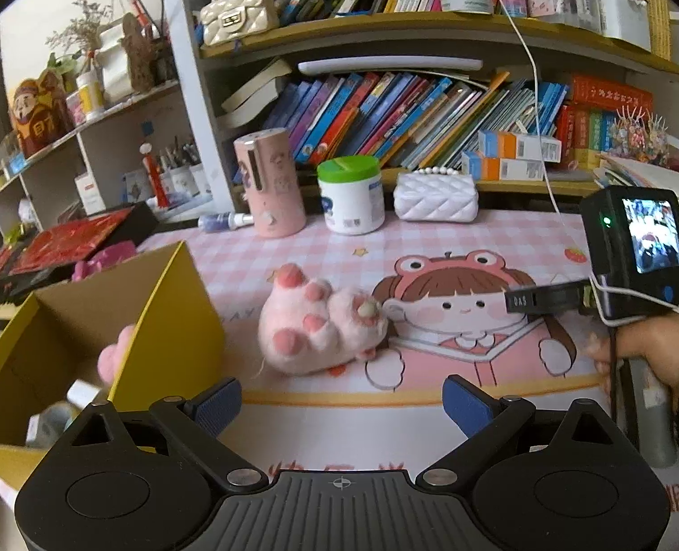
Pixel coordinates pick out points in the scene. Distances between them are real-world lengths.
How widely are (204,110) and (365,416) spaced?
52.8 centimetres

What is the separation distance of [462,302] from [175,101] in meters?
0.897

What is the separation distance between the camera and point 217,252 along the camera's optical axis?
51.7 cm

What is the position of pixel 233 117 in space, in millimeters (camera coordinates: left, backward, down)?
(192, -539, -289)

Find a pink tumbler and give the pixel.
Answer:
(273,182)

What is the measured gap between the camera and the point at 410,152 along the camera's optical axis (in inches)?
22.92

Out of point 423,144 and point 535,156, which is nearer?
point 535,156

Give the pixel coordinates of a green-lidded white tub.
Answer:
(352, 196)

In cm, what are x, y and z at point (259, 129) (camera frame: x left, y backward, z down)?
(15.6, -59.9, -28.7)

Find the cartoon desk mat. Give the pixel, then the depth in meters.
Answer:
[432, 258], 0.413 meters

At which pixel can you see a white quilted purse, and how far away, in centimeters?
(437,198), 45.5 centimeters

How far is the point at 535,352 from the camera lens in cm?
26.6

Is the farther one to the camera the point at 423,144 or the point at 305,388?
the point at 423,144

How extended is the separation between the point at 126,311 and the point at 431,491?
360mm

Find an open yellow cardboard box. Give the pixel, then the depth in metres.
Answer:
[163, 321], 0.220 metres

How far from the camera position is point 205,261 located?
1.644 ft

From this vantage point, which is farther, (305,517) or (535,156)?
(535,156)

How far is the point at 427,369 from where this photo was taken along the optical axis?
0.275 meters

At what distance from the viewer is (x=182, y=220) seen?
69.0cm

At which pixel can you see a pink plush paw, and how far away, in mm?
(315,325), 255 mm

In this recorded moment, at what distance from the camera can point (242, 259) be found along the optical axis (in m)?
0.483

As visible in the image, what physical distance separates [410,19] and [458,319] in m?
0.433

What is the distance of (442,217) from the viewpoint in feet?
1.545
